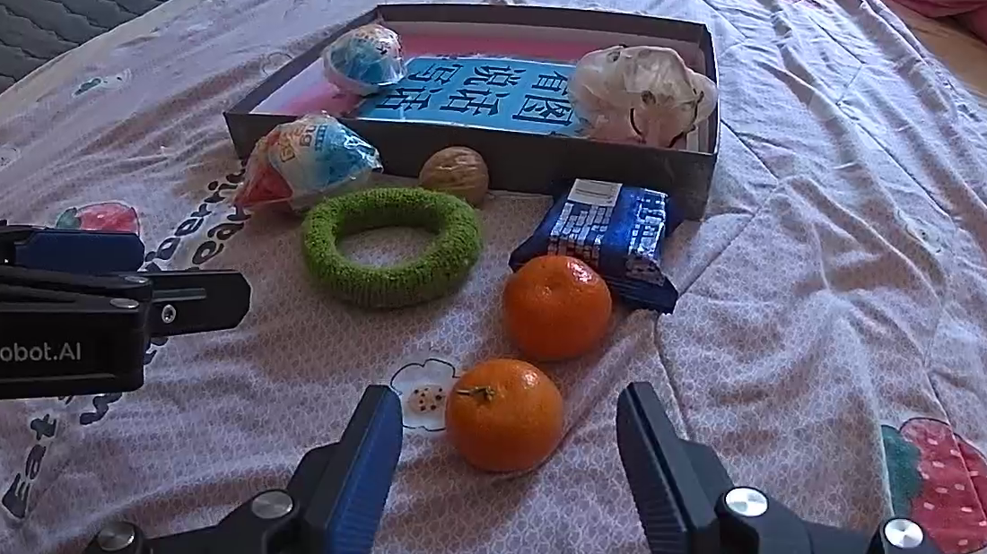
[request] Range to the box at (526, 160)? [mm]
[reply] Approximately 275 millimetres
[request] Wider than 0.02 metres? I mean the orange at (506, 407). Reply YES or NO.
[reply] YES
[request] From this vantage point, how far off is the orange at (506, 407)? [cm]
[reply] Approximately 16.5 centimetres
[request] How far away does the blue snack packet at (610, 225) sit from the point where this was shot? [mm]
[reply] Approximately 227 millimetres
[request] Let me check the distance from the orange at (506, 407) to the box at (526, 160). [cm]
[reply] Approximately 14.5 centimetres
